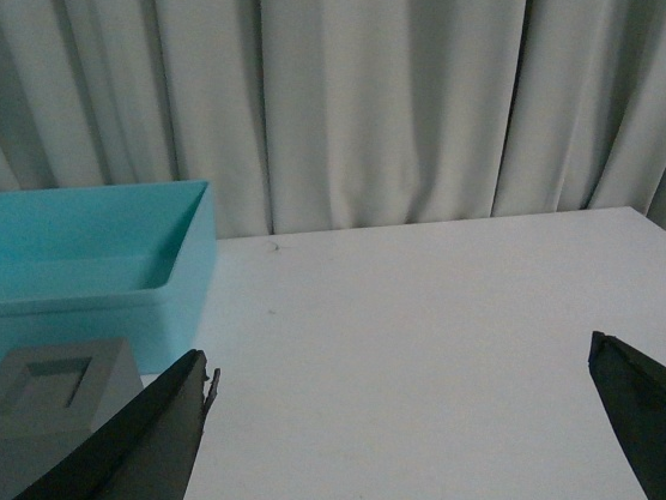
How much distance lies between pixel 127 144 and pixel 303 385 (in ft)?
1.20

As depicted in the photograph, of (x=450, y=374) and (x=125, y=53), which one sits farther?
(x=125, y=53)

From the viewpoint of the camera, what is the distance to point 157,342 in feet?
1.43

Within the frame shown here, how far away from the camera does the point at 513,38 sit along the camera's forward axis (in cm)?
54.4

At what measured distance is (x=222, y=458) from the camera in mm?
385

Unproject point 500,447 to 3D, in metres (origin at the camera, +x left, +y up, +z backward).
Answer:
(-0.136, -0.160, -0.384)

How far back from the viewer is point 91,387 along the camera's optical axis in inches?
13.48

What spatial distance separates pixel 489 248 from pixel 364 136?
225 millimetres

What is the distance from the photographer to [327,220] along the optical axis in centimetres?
68.5

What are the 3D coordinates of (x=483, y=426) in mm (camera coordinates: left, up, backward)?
(-128, -150, -402)

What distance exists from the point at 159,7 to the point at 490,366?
1.646 ft

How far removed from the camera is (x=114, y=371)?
360mm

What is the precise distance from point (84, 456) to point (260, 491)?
33.0cm

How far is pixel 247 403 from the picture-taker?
433 millimetres

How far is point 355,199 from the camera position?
2.226 ft

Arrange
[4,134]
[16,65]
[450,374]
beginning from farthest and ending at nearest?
[4,134]
[16,65]
[450,374]

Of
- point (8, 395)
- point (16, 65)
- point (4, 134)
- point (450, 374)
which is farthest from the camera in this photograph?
point (4, 134)

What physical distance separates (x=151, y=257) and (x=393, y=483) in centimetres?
43.7

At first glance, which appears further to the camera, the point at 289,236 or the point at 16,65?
the point at 289,236

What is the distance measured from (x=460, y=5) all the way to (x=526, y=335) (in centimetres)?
36.9

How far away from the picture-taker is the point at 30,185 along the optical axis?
0.62 m

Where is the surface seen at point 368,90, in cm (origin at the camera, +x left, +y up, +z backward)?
(-4.4, 19.7, -58.8)
